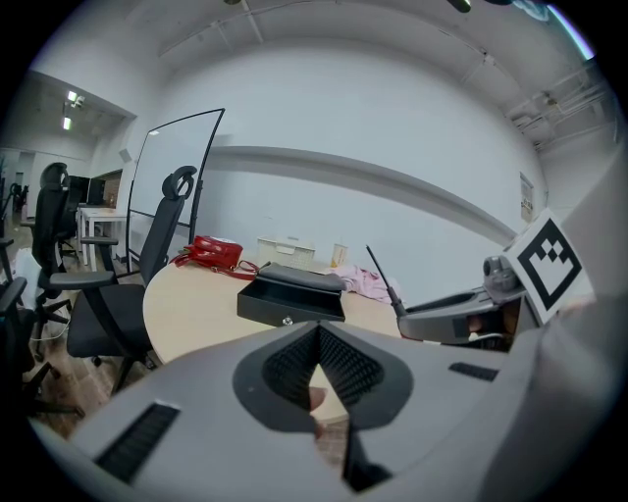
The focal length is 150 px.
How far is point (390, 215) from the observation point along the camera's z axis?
3.366 ft

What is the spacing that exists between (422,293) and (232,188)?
72.75 inches

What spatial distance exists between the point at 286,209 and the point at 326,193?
0.327 meters

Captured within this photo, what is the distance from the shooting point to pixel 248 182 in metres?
1.099

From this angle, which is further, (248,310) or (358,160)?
(358,160)

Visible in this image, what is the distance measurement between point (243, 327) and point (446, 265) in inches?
58.07

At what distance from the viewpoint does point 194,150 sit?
0.769m

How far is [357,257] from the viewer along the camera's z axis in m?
1.089

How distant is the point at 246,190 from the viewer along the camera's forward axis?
1108mm

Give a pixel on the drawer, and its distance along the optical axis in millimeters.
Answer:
[290,299], 401 millimeters

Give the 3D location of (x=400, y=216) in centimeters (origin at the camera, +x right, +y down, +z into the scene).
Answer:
(65.1, -26.2, 101.8)

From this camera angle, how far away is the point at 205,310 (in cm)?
28.3

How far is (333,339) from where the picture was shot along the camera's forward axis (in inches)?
3.37

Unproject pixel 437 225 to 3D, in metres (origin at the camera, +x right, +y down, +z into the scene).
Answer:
(0.988, -0.208, 0.990)

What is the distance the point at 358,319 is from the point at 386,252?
0.796m

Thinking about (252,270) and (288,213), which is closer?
(252,270)

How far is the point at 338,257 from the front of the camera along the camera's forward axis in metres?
0.854

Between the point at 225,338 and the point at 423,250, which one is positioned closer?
the point at 225,338
